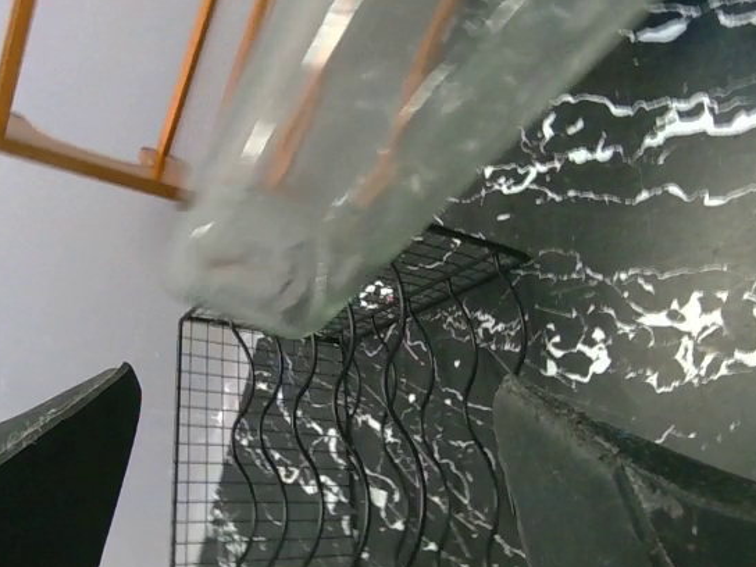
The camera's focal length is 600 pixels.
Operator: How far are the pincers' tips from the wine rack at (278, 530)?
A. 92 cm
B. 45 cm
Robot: B. 45 cm
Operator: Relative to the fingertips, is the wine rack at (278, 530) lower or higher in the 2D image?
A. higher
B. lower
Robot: B. lower
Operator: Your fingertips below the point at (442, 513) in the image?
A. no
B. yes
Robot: A. no
